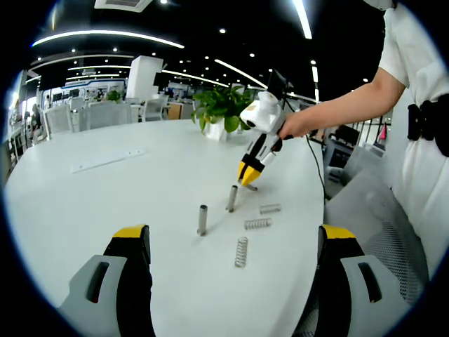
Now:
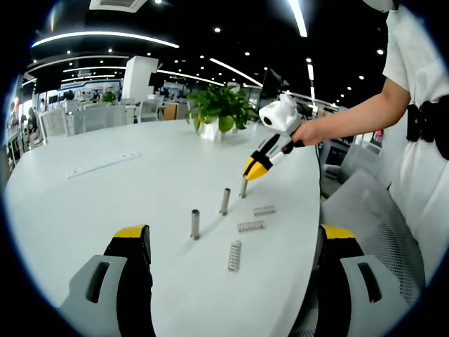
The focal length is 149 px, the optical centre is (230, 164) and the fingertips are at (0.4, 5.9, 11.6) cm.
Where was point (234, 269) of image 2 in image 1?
[240, 266]
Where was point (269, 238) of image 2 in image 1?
[274, 235]
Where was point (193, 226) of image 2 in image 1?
[201, 221]
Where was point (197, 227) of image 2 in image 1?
[204, 222]
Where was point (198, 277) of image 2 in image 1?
[205, 273]
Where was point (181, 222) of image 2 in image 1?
[187, 219]
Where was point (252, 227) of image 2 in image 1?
[258, 225]
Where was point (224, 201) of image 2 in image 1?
[230, 198]
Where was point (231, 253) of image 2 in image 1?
[238, 249]
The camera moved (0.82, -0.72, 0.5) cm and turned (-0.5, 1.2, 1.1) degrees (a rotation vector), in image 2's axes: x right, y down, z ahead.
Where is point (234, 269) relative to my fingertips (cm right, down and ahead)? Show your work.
In image 1: (240, 266)
Lens distortion: too large to triangulate
Depth ≈ 18.0 cm
Right of the camera ≈ 0.5 cm
Down from the camera ≈ 15.5 cm
From the fingertips = (right, down, depth) − fingertips = (0.5, 15.5, 18.0) − (0.4, 5.9, 11.6) = (0.1, 9.6, 6.4) cm
Is that point where the fingertips would close? no
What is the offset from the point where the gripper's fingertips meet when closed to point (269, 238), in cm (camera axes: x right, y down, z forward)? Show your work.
In image 1: (274, 235)
Lens distortion: too large to triangulate
Depth ≈ 24.8 cm
Right of the camera ≈ 7.1 cm
Down from the camera ≈ 13.7 cm
From the fingertips = (right, down, depth) − fingertips = (7.1, 13.7, 24.8) − (0.4, 5.9, 11.6) = (6.7, 7.8, 13.2) cm
Is that point where the fingertips would close? no
